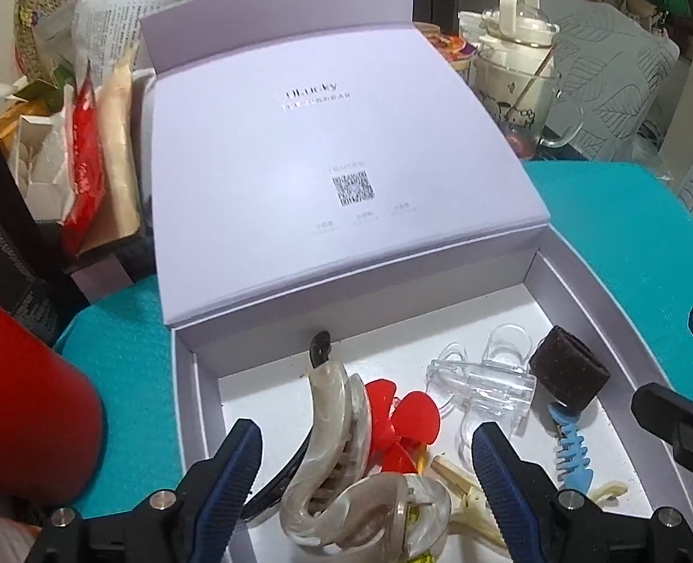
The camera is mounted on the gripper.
Prompt: How far does the camera sit from the spot at [498, 332]?
Response: 21.1 cm

Prompt: Which object, the red clip at [404, 414] or the lid at [341, 161], has more distance to the camera?
Response: the lid

Prompt: Determine the additional camera distance of the white box at [576, 294] over the spot at [576, 409].
Response: 2.9 cm

